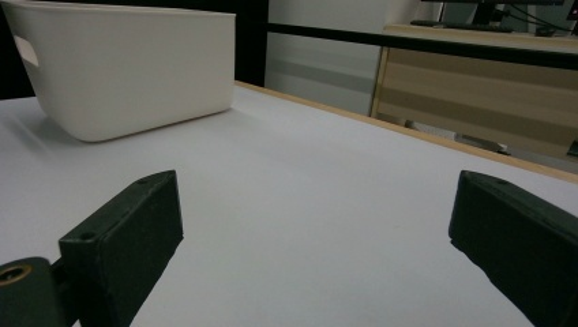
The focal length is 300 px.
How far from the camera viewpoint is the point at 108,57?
32.4 centimetres

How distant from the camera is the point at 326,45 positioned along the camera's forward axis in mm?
1601

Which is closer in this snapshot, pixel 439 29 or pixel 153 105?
pixel 153 105

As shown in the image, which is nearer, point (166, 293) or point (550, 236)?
point (550, 236)

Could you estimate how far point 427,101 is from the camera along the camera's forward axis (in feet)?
4.591

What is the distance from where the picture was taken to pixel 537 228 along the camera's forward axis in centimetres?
6.9

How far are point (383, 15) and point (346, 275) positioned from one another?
1413mm

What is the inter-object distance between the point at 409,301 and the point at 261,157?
22.1cm

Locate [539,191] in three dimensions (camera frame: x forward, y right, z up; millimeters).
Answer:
(316, 269, -31)

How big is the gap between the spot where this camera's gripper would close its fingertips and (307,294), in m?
0.106

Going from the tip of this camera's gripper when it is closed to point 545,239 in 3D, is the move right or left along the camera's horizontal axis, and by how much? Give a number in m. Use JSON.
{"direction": "right", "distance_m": 0.050}

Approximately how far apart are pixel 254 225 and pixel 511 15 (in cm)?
205.8

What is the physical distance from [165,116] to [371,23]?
126.9cm

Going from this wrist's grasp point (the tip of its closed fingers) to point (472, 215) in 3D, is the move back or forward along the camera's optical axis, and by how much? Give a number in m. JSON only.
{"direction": "back", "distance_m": 0.024}

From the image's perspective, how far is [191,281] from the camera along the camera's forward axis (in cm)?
19.0

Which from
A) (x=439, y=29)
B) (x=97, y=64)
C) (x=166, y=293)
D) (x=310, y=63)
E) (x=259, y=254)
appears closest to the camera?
(x=166, y=293)

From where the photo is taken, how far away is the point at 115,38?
32.1 centimetres

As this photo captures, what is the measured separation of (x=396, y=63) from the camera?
1.434m

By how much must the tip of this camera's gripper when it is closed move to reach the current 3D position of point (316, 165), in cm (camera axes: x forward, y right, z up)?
(23.0, 2.4, 0.4)

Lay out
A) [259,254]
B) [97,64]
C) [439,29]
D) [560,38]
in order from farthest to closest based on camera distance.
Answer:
[439,29] > [560,38] > [97,64] > [259,254]

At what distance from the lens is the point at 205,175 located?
310 mm

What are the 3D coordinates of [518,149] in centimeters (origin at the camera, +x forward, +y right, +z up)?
(133.6, 104.6, 6.3)

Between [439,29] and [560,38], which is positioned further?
[439,29]

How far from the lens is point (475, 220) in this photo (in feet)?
0.288

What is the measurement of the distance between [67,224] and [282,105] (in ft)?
1.267

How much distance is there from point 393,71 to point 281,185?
4.439 ft

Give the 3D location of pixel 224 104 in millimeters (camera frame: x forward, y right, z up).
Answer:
(473, -103, 94)
